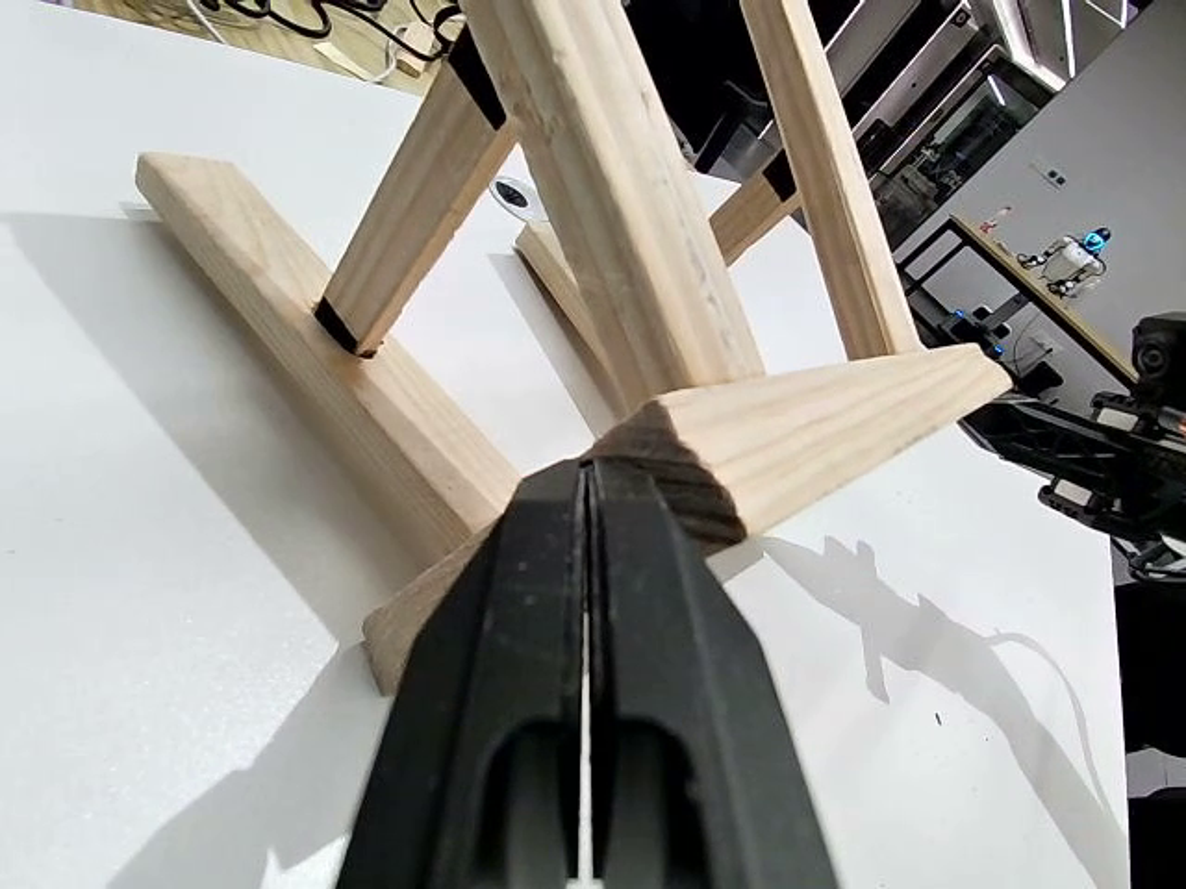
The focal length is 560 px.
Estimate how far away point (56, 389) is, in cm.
16.6
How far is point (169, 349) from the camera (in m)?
0.194
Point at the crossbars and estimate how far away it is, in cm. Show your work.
Position in the image: (399, 232)
Edge pixels: (384, 177), (463, 217)
Apparent size = √((463 - 384)² + (217 - 177)²) = 89 px
Actual size ≈ 2.5 cm
Distance from the camera = focal length · actual size / apparent size = 560 · 2.5 / 89 = 15.7 cm
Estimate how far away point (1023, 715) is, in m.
0.350
